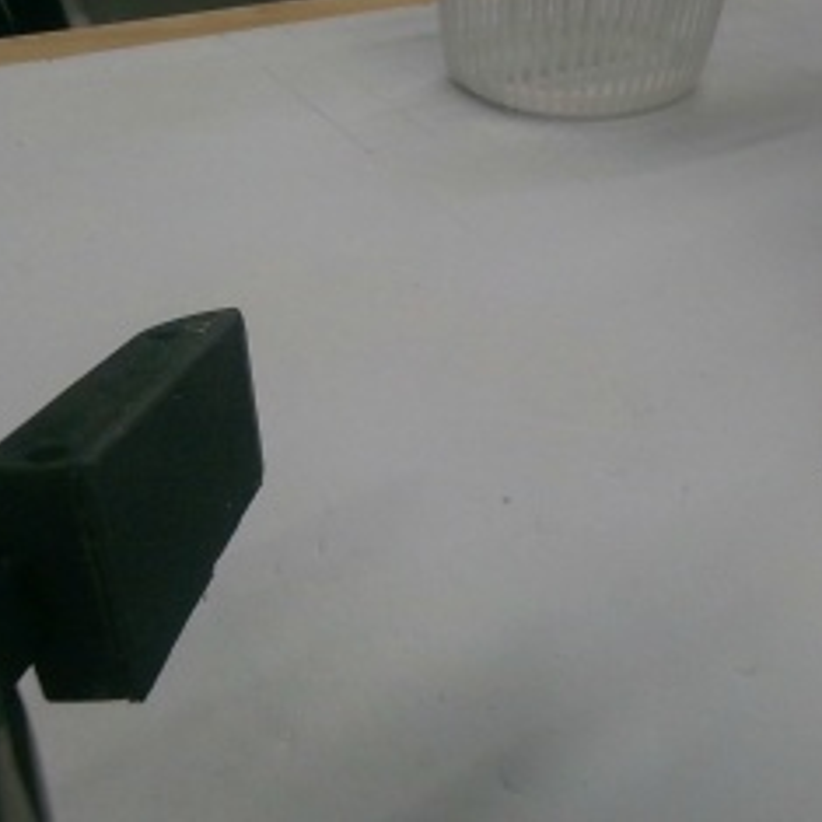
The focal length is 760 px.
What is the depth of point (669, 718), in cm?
14.1
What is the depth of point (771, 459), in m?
0.19
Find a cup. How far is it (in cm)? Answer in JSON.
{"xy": [582, 40], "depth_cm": 30.4}
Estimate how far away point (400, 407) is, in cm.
19.6
